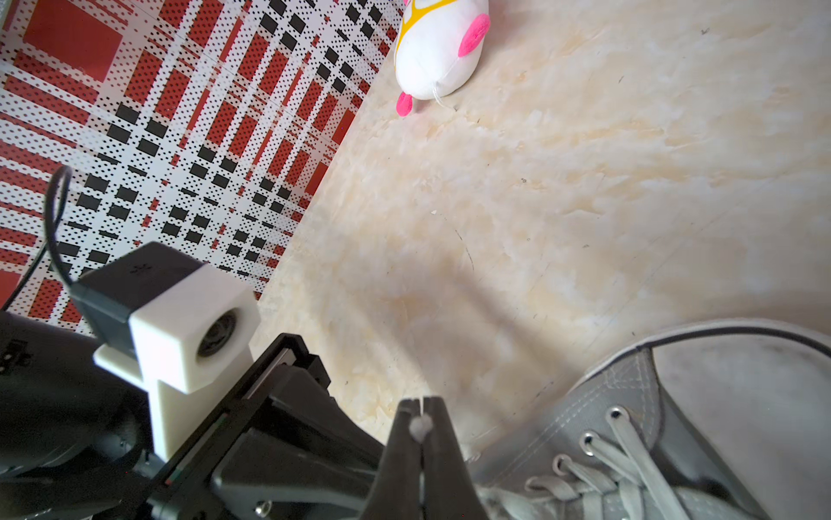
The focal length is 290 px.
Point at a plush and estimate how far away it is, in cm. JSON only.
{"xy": [442, 31], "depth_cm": 29.2}
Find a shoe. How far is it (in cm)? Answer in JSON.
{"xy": [690, 430], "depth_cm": 11.3}
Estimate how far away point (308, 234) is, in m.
0.52
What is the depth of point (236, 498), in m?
0.12
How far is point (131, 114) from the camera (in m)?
0.43
